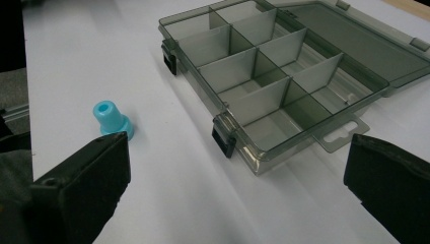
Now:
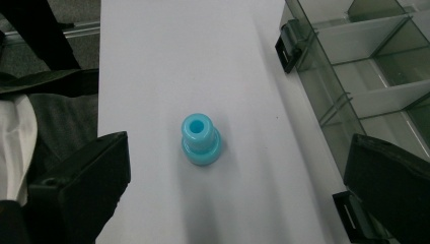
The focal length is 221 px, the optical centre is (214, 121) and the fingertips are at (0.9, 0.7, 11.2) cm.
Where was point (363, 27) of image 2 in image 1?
[207, 35]
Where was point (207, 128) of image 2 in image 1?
[110, 107]
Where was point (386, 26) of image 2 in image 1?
[222, 33]
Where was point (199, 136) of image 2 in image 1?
[105, 112]
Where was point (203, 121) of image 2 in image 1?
[108, 104]
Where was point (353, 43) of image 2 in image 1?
[207, 47]
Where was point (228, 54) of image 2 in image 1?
[133, 74]
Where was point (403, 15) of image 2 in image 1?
[226, 25]
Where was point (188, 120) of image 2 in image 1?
[97, 106]
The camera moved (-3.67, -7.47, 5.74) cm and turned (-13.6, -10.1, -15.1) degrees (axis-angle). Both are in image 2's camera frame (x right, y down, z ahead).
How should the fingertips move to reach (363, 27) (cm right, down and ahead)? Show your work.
Match in image 1: (207, 35)
Lens distortion: small
Corrected for the turn = (207, 35) rotated by (13.6, 10.1, 15.1) degrees = (282, -28)
Disparity in x = 282 - 363 = -81 px
Pixels from centre = 282 - 214 = 68 px
Depth = (focal length · move right - pixels from centre · move ahead) / disparity = (221 · (-3.67) - 68 · 5.74) / (-81) = (-811.07 - 390.32) / (-81) = -1201.39 / (-81) = 14.8 cm
Right of the camera = (x - centre x) · depth / focal length = (363 - 214) · 14.8 / 221 = 10.0 cm
Down from the camera = (y - centre y) · depth / focal length = (27 - 121) · 14.8 / 221 = -6.3 cm
Offset = (right, down, depth) - fingertips = (10.0, -6.3, 14.8) - (0.9, 0.7, 11.2) = (9.1, -7.0, 3.6) cm
Is that point where the fingertips would close? no
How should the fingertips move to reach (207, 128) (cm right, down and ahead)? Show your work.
Match in image 1: (110, 107)
Lens distortion: small
Corrected for the turn = (110, 107) rotated by (13.6, 10.1, 15.1) degrees = (164, 34)
Disparity in y = 34 - 128 = -94 px
Pixels from centre = 34 - 121 = -87 px
Depth = (focal length · move down - pixels from centre · move ahead) / disparity = (221 · (-7.47) - (-87) · 5.74) / (-94) = (-1650.87 - (-499.38)) / (-94) = -1151.49 / (-94) = 12.2 cm
Right of the camera = (x - centre x) · depth / focal length = (207 - 214) · 12.2 / 221 = -0.4 cm
Down from the camera = (y - centre y) · depth / focal length = (128 - 121) · 12.2 / 221 = 0.4 cm
Offset = (right, down, depth) - fingertips = (-0.4, 0.4, 12.2) - (0.9, 0.7, 11.2) = (-1.3, -0.3, 1.0) cm
Is that point where the fingertips would close? maybe
